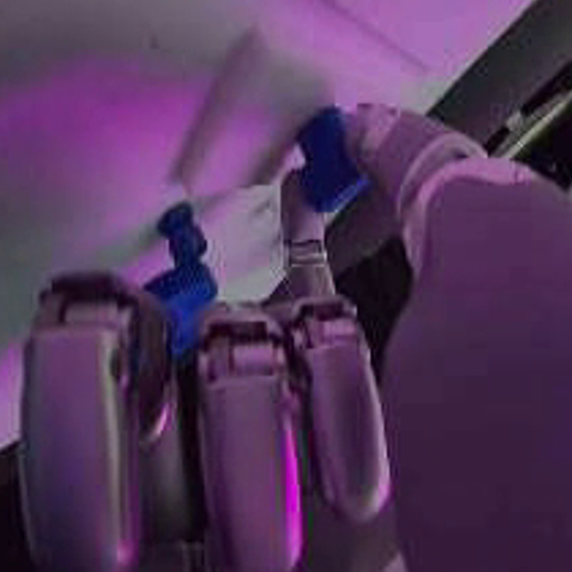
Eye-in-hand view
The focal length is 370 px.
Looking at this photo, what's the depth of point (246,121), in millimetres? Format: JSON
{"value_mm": 111}
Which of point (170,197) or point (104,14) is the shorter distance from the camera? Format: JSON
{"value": "point (104,14)"}
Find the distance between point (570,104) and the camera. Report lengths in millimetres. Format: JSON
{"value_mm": 1054}
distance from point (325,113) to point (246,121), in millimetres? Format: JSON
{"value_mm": 35}
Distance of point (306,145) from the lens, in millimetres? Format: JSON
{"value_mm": 133}
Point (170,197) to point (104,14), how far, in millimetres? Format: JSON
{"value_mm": 69}
